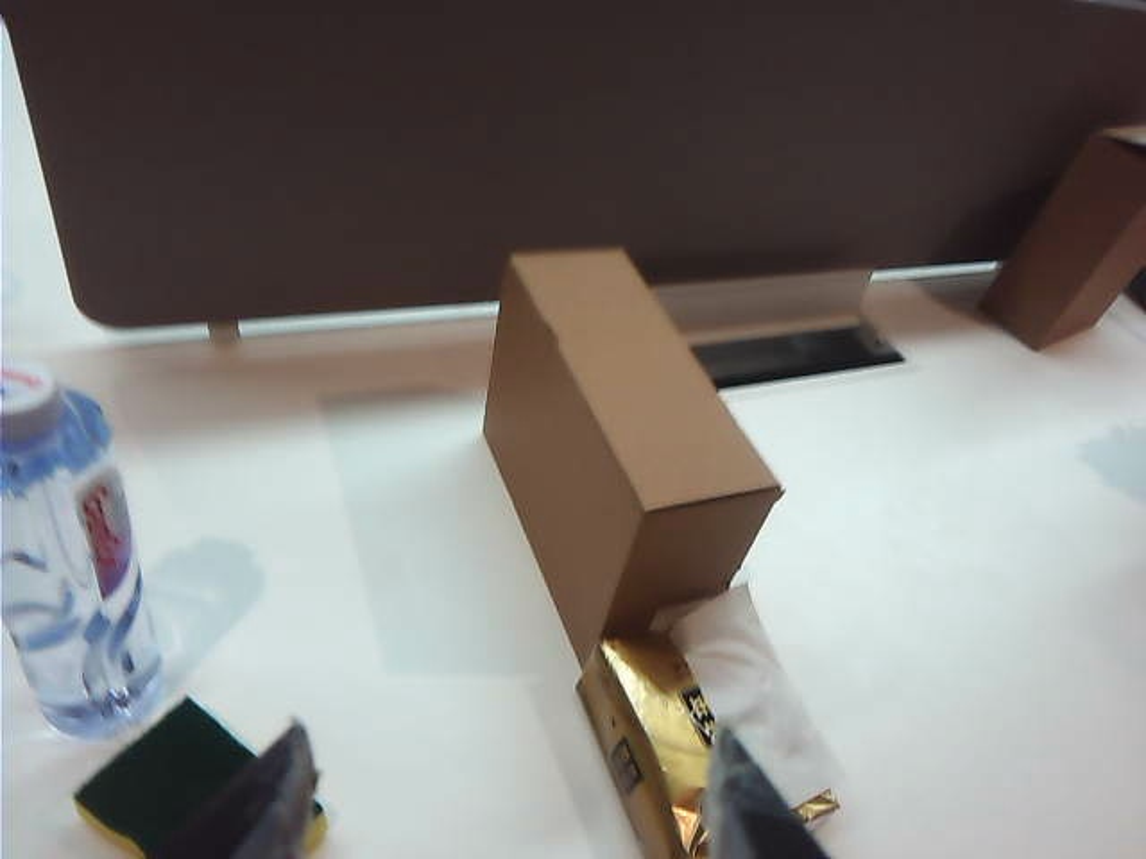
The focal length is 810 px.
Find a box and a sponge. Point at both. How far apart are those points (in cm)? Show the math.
Box: at (620, 446), depth ≈ 45.4 cm
Sponge: at (171, 777), depth ≈ 41.9 cm
Gap in the image plane ≈ 28.7 cm
Depth gap = 45.4 − 41.9 = 3.5 cm
Distance = √(gap in the image plane² + depth gap²) = √(28.7² + 3.5²) = 28.9 cm
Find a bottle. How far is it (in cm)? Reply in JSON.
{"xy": [68, 555], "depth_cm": 35.2}
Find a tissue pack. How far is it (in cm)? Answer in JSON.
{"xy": [672, 732], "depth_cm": 46.2}
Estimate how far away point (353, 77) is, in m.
0.56
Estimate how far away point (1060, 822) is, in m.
0.55
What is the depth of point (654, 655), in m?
0.49
